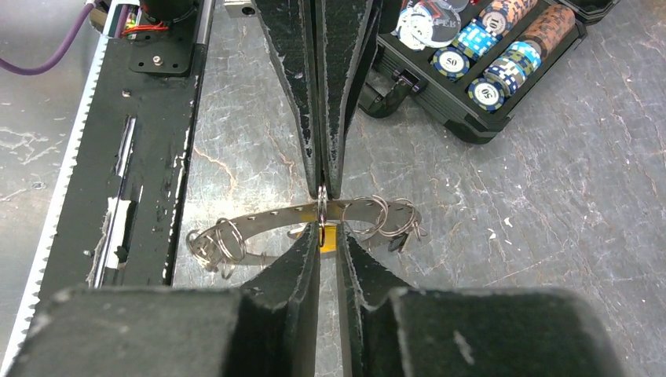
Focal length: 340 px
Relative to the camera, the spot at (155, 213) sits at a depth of 35.1cm.
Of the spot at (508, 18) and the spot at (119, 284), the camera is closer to the spot at (119, 284).
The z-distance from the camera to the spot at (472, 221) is 36.7cm.
